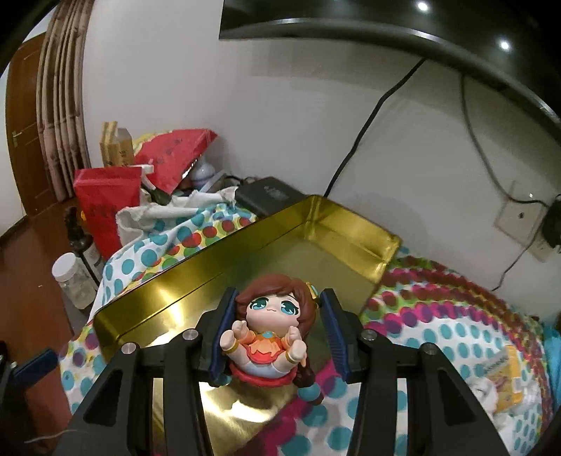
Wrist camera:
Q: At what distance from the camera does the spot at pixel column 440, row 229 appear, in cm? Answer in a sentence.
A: From where the picture was taken, the spot at pixel column 440, row 229 is about 29.4 cm away.
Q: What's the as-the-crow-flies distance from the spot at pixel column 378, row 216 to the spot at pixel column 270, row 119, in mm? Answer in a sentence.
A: Taking depth into account, the spot at pixel column 378, row 216 and the spot at pixel column 270, row 119 are 272 mm apart.
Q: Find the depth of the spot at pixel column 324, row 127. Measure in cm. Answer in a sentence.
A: The spot at pixel column 324, row 127 has a depth from the camera of 32.9 cm.
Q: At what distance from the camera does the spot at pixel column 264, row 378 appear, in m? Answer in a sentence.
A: The z-distance from the camera to the spot at pixel column 264, row 378 is 0.077 m.
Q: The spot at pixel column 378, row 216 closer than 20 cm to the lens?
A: No.
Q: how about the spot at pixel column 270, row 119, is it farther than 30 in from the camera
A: No.
